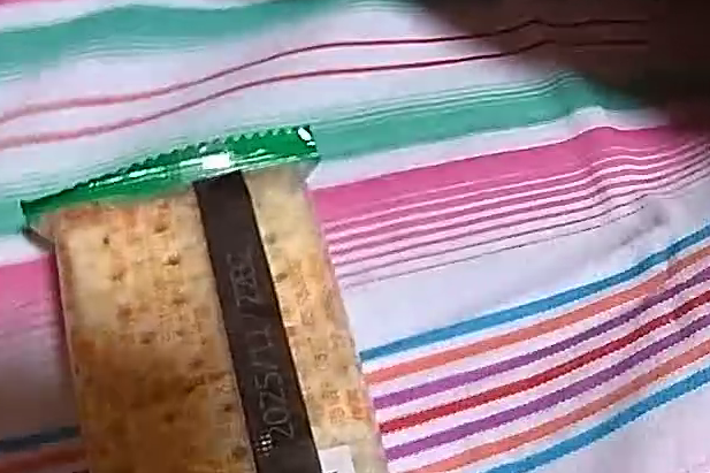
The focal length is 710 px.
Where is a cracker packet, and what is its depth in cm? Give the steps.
Position in the image: (227, 410)
Opposite edges: (85, 454), (371, 402)
Apparent size = √((371 − 85)² + (454 − 402)²) = 291 px
Physical size ≈ 4.7 cm
Depth = focal length × physical size / apparent size = 710 × 4.7 / 291 = 11.5 cm
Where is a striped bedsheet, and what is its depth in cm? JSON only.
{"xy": [547, 236], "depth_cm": 14.6}
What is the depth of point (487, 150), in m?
0.157
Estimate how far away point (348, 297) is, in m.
0.141
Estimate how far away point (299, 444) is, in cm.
10.8
